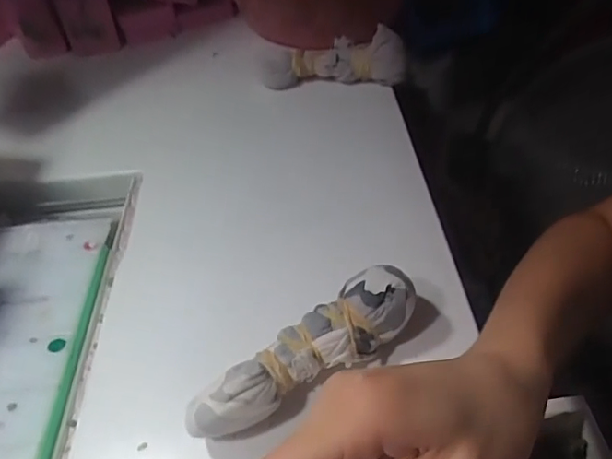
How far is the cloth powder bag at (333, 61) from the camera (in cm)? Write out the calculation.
Edge pixels: (260, 64), (406, 58)
Real size ≈ 16.0 cm
Size in the image = sqrt((406 - 260)^2 + (64 - 58)^2) = 146 px
Focal length ≈ 530 px
Depth = focal length * real size / size in the image = 530 * 16.0 / 146 = 58.1 cm
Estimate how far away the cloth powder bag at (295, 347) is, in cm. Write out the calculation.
Edge pixels: (196, 437), (410, 279)
Real size ≈ 15.9 cm
Size in the image = sqrt((410 - 196)^2 + (437 - 279)^2) = 266 px
Depth = focal length * real size / size in the image = 530 * 15.9 / 266 = 31.7 cm
